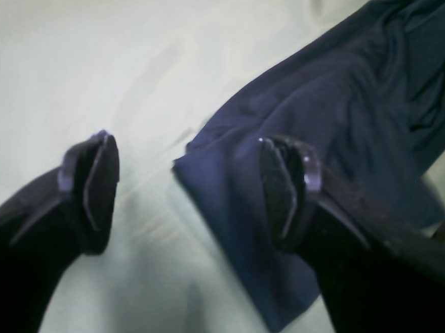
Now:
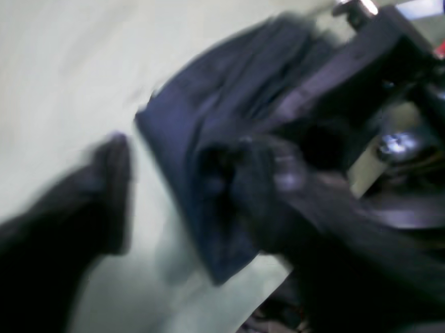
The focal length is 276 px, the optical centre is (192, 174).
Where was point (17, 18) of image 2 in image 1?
[98, 98]
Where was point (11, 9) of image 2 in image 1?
[93, 91]
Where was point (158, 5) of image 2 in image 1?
[215, 76]
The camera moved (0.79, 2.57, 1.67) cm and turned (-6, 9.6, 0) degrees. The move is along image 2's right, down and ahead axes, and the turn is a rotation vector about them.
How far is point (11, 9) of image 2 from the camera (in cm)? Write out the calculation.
Same point in image 1: (93, 91)
Lens distortion: small
With the camera's turn undone = (93, 91) rotated by (6, -9.6, 0) degrees = (31, 50)
Parallax in y = 50 - 9 = 41 px
Pixels from centre = 50 - 174 = -124 px
Depth = (focal length * move down - pixels from centre * move ahead) / parallax = (276 * 2.57 - (-124) * 1.67) / 41 = (709.32 - (-207.08)) / 41 = 916.4 / 41 = 22.4 cm
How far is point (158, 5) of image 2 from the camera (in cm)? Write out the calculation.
Same point in image 1: (215, 76)
Lens distortion: small
With the camera's turn undone = (215, 76) rotated by (6, -9.6, 0) degrees = (169, 42)
Parallax in y = 42 - 5 = 37 px
Pixels from centre = 42 - 174 = -132 px
Depth = (focal length * move down - pixels from centre * move ahead) / parallax = (276 * 2.57 - (-132) * 1.67) / 37 = (709.32 - (-220.44)) / 37 = 929.76 / 37 = 25.1 cm
